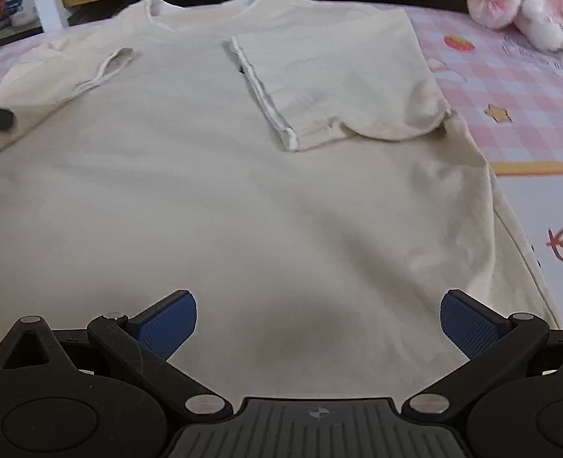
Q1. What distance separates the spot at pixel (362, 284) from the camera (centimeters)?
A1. 19.1 centimeters

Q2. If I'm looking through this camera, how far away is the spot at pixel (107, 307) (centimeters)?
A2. 18.9 centimeters

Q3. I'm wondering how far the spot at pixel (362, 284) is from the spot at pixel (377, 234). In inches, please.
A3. 1.3 inches

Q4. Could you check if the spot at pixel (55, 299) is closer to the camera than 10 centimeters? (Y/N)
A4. N

